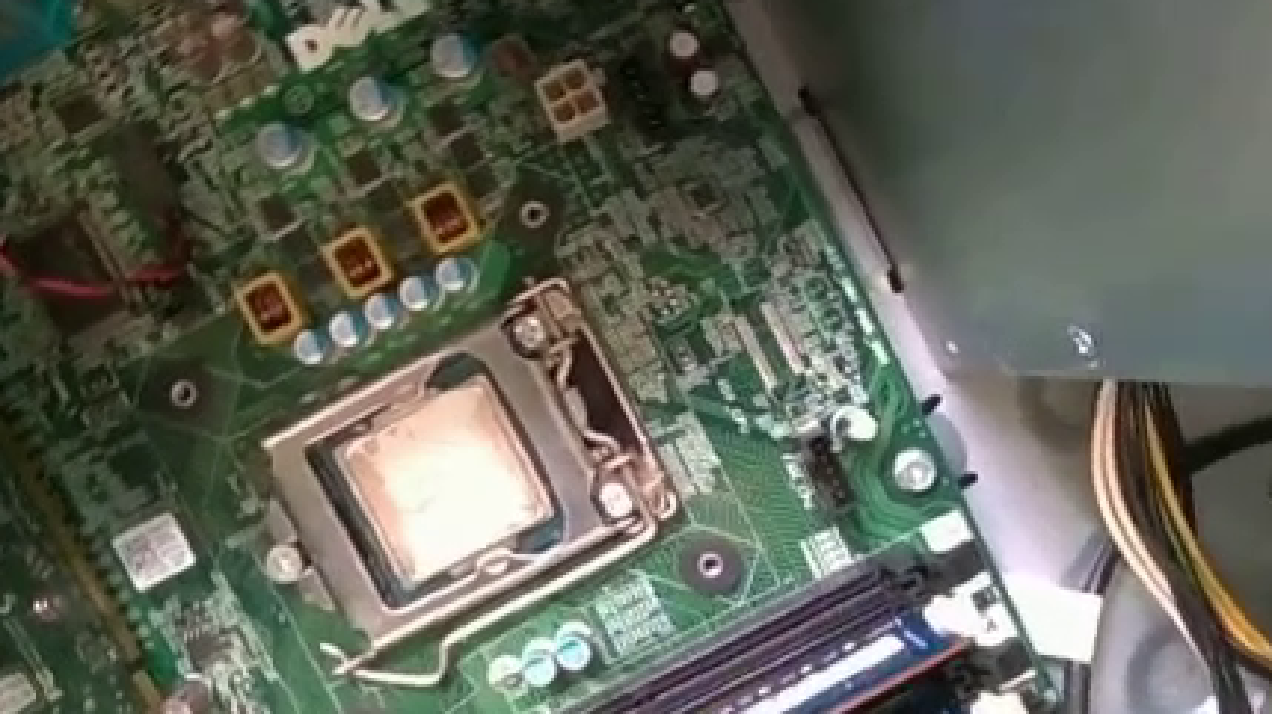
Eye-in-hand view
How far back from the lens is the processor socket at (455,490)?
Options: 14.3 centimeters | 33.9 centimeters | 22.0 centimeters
22.0 centimeters
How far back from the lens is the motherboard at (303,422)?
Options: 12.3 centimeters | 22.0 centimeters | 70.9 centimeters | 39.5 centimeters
22.0 centimeters
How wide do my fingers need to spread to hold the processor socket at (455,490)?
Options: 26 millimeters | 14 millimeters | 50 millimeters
50 millimeters
